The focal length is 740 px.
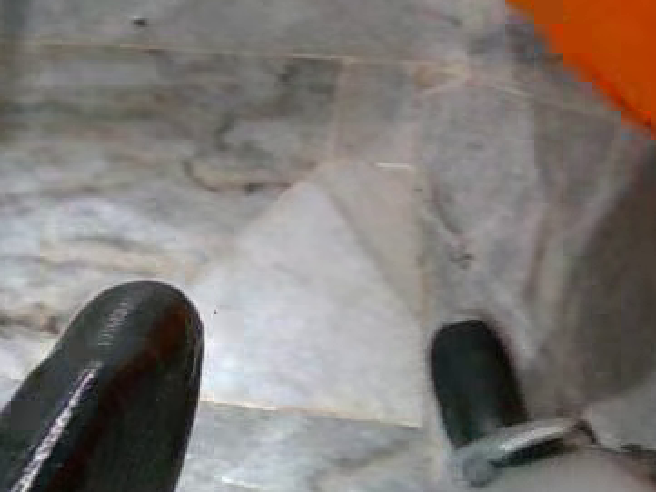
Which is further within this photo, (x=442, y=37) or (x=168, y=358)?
(x=442, y=37)

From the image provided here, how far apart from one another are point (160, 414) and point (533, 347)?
573 mm

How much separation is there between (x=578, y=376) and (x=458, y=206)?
179 millimetres

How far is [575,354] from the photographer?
0.610 metres

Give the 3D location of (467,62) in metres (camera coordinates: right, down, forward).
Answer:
(0.122, -0.159, 0.640)

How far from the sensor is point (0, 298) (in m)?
0.699

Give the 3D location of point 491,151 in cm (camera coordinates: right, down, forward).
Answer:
(14.2, -8.1, 63.1)

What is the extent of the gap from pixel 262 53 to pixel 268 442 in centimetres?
34.4

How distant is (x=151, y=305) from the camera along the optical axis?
0.090 metres

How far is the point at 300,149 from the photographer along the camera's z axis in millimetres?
660

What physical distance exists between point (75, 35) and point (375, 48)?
275 mm

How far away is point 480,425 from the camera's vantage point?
0.568m

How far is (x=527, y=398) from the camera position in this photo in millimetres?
614

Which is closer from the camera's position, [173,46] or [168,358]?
[168,358]

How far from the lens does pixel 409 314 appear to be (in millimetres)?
634

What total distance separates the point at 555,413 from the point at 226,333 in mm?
296

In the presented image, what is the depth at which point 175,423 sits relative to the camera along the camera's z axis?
8.8 cm

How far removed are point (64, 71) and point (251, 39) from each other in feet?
0.576

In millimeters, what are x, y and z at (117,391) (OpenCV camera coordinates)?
(-20, 14, 73)

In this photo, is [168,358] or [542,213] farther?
[542,213]

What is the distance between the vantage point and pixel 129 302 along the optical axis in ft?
0.296
